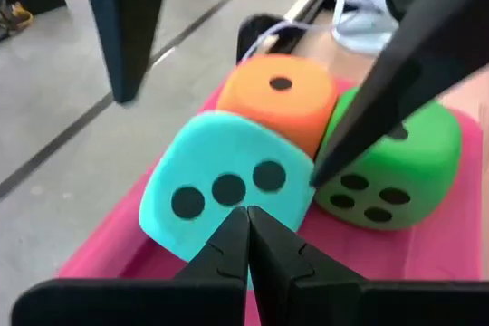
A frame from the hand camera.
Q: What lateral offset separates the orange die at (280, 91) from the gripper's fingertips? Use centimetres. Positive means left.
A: -3.2
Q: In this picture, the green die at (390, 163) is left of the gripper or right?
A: right
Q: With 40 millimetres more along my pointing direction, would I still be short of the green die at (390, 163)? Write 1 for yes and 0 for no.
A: 1
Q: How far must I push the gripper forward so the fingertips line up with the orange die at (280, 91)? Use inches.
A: 4.6
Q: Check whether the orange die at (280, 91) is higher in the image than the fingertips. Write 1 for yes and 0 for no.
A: 1
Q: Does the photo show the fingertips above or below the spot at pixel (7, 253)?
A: above
